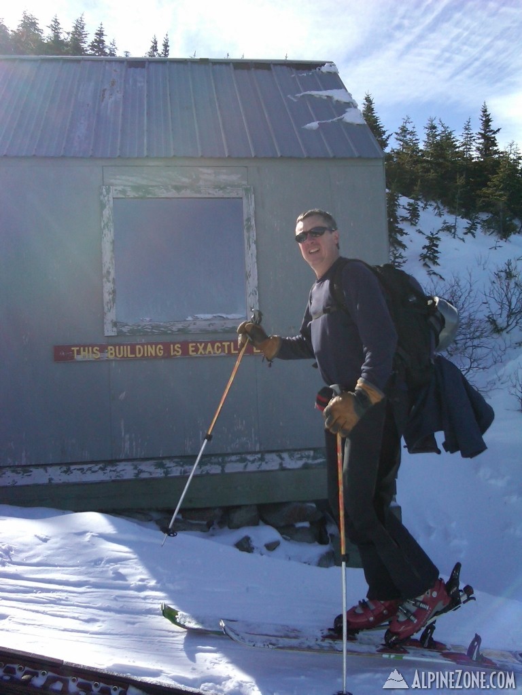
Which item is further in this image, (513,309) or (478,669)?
(513,309)

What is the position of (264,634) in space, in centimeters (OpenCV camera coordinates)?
(2, 143, 309)

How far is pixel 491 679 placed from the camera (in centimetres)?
281

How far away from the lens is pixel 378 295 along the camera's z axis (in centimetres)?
286

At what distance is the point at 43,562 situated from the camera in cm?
376

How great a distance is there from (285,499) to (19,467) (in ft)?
7.58

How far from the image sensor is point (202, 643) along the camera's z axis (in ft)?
9.84

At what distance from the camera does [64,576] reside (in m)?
3.61

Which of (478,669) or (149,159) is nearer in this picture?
(478,669)

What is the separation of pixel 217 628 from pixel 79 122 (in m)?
4.52

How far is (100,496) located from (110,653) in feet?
8.55

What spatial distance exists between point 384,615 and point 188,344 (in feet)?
9.81

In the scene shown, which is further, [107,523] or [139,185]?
[139,185]

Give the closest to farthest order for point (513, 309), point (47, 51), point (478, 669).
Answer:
point (478, 669) → point (513, 309) → point (47, 51)

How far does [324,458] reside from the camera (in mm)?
5531

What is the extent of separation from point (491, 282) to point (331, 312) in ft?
58.4

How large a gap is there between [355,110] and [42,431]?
422 centimetres

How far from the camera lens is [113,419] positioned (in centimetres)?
533

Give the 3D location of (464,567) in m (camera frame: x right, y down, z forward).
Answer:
(1.88, 2.04, 5.75)

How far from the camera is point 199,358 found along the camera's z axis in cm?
545

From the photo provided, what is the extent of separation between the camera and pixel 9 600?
3.26m

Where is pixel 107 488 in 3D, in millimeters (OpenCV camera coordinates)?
(-1306, 1202, 5297)

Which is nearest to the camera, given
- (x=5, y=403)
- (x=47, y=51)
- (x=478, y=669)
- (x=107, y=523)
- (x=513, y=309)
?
(x=478, y=669)
